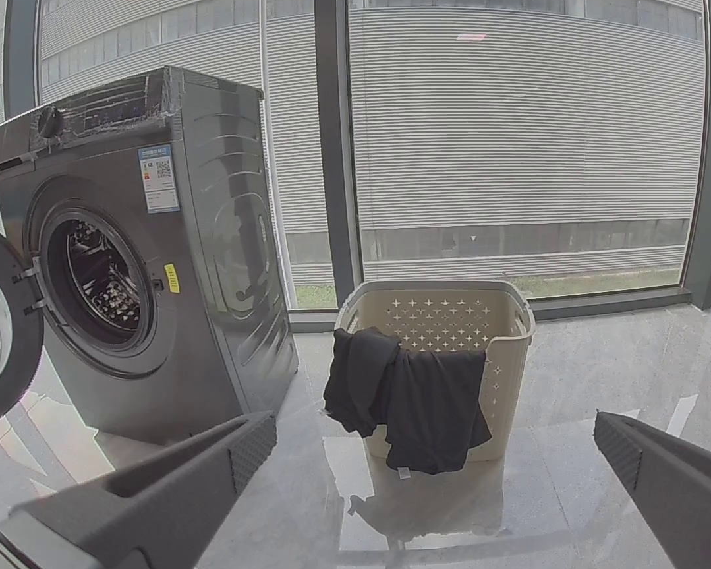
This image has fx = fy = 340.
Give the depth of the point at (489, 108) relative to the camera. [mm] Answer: Roughly 971 millimeters.
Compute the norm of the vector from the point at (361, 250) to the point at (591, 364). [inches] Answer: Roughly 34.6 inches.
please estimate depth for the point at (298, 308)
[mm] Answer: Roughly 1370 millimeters.
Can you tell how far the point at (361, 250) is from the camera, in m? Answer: Roughly 1.244 meters.
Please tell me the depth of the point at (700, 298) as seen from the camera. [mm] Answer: Roughly 1009 millimeters.
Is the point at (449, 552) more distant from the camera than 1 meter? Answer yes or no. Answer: No.
